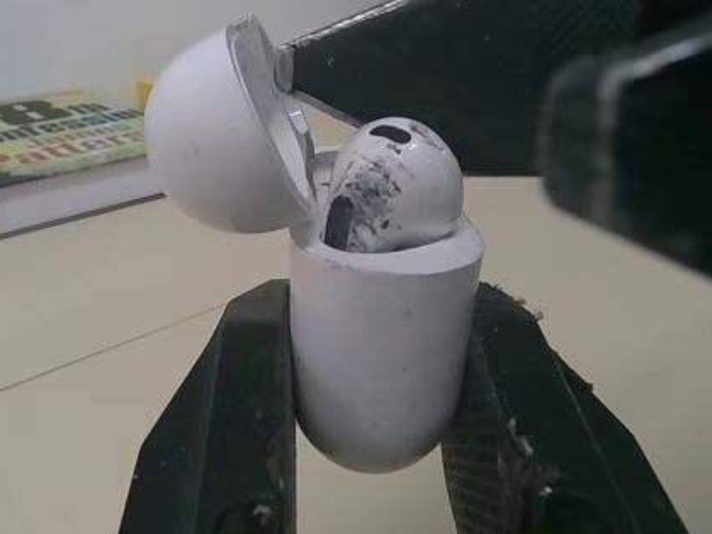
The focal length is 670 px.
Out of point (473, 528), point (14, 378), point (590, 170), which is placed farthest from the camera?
point (14, 378)

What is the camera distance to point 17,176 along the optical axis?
1.297 feet

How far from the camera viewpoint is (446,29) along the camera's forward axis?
83mm

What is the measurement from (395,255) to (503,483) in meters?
0.024

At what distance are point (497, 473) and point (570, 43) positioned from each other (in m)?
0.052

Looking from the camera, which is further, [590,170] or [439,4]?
[439,4]

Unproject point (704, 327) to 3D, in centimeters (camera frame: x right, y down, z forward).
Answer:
(15.9, 2.7, 31.6)

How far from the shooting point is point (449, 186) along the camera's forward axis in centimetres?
6.8

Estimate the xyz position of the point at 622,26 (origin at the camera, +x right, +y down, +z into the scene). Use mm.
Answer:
(33, -30, 84)

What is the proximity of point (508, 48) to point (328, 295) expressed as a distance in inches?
1.55

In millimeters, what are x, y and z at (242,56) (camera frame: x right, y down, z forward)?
(-12, -21, 66)

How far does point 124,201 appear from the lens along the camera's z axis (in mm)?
443

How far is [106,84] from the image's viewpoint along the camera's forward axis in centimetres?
62.3

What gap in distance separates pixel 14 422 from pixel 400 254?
0.736 feet

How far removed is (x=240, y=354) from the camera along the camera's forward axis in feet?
0.233

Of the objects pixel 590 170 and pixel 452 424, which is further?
pixel 452 424

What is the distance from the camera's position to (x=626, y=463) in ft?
0.210

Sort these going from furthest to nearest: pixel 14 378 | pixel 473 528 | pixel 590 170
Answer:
1. pixel 14 378
2. pixel 473 528
3. pixel 590 170

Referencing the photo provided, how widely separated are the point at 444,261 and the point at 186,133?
0.028 metres

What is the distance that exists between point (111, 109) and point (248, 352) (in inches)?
20.73

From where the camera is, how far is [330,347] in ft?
0.229

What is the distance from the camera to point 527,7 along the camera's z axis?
0.082 m

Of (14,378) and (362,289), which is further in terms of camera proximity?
(14,378)
